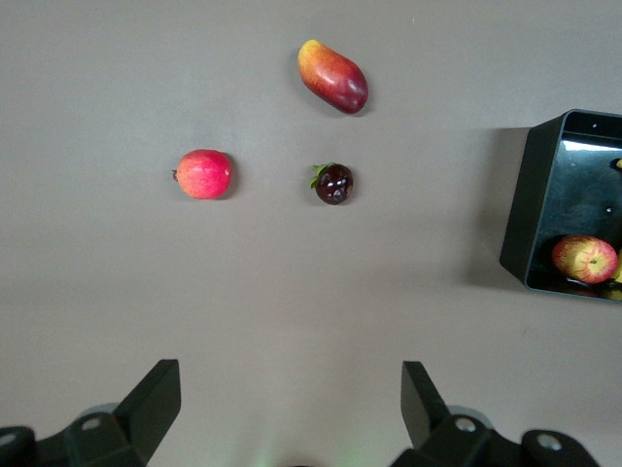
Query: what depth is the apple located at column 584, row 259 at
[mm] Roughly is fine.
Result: 538mm.
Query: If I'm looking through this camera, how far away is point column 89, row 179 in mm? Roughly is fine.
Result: 619mm.
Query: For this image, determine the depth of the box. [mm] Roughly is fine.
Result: 497mm.
